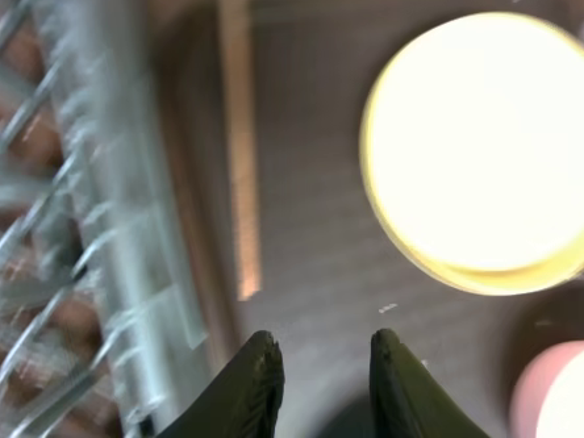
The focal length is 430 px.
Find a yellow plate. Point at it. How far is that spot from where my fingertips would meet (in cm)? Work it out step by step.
Where the fingertips would meet: pixel (314, 353), depth ≈ 9.5 cm
Yellow plate: pixel (478, 130), depth ≈ 29.7 cm
Forward = object depth - fingertip depth = 29.7 - 9.5 = 20.2 cm
Right of the fingertips ≈ 11.2 cm
Down from the fingertips ≈ -8.3 cm
Straight-line distance = sqrt(forward^2 + right^2 + down^2) = sqrt(20.2^2 + 11.2^2 + (-8.3)^2) = 24.5 cm
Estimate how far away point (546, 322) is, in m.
0.296
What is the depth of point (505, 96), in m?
0.303
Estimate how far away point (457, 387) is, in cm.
28.1
